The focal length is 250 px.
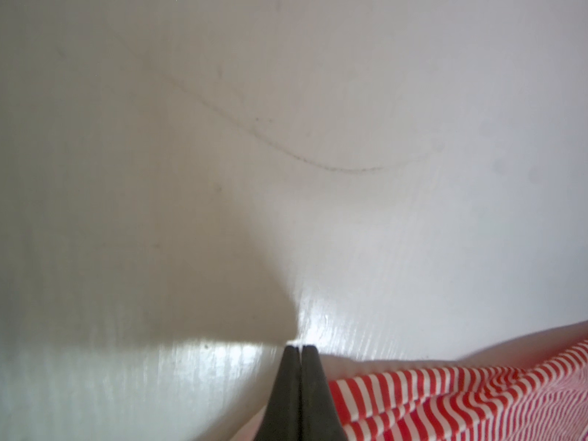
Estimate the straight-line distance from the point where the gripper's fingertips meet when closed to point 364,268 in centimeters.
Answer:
4.2

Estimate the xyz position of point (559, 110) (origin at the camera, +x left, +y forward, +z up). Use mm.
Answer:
(-125, 112, 48)

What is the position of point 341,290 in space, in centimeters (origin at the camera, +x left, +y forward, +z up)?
(-2.0, 10.2, -2.7)

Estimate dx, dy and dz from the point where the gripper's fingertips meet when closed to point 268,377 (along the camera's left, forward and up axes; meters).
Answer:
(0.013, 0.008, -0.011)

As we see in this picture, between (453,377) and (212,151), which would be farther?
(453,377)

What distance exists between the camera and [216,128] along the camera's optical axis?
7.0 centimetres

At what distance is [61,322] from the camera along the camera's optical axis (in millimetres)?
72

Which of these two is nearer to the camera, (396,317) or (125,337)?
(125,337)

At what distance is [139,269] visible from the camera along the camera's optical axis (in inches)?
2.94

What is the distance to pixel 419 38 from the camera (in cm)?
8.1

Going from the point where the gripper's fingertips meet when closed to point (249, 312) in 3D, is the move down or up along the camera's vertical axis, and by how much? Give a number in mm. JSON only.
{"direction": "up", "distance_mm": 18}

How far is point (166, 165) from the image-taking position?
6.9 cm

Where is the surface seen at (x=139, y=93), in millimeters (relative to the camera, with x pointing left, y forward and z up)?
(38, 62, 30)

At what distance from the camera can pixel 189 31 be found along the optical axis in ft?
0.203

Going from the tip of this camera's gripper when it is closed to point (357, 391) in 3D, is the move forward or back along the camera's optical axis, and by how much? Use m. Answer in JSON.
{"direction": "forward", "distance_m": 0.022}

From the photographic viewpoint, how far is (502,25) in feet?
0.293

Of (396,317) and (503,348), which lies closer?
(396,317)

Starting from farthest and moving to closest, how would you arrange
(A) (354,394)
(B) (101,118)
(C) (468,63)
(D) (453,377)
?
(D) (453,377)
(A) (354,394)
(C) (468,63)
(B) (101,118)

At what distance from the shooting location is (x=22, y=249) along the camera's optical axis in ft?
0.211

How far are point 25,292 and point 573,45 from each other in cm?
21.6

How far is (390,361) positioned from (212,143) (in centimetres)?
12.7

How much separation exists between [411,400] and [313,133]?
0.141 meters

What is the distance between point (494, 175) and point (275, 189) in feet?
0.338

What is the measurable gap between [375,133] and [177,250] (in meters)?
0.075

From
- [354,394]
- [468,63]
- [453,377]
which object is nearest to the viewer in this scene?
[468,63]

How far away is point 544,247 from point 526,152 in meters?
0.066

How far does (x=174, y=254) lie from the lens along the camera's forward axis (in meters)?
0.077
